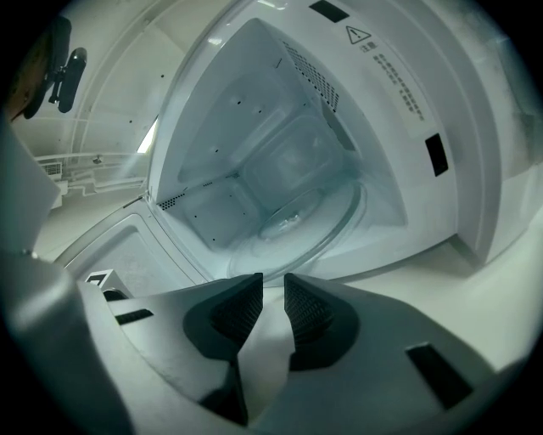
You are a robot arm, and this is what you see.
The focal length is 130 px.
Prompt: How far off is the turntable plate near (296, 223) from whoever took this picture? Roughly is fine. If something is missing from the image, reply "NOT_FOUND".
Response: Its depth is about 20 centimetres.

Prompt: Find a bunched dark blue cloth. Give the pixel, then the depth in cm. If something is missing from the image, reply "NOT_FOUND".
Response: NOT_FOUND

